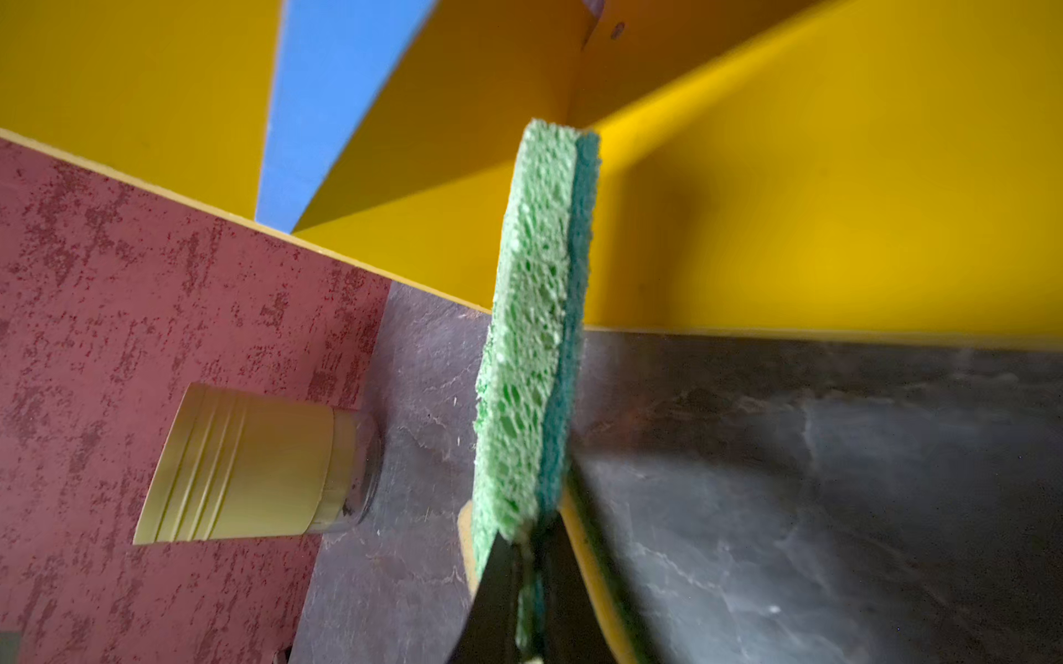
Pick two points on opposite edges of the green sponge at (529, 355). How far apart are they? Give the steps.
Actual size ≈ 8.6 cm
Endpoints: (505, 538), (561, 127)
Apparent size = sqrt((561 - 505)^2 + (538 - 127)^2) = 415 px
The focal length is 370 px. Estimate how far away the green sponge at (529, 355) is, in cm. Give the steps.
Depth = focal length * actual size / apparent size = 370 * 8.6 / 415 = 7.7 cm
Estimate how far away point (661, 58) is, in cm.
17.8
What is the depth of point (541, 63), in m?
0.218
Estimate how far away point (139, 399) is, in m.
0.389
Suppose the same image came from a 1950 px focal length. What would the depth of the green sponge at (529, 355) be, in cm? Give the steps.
Depth = focal length * actual size / apparent size = 1950 * 8.6 / 415 = 40.4 cm
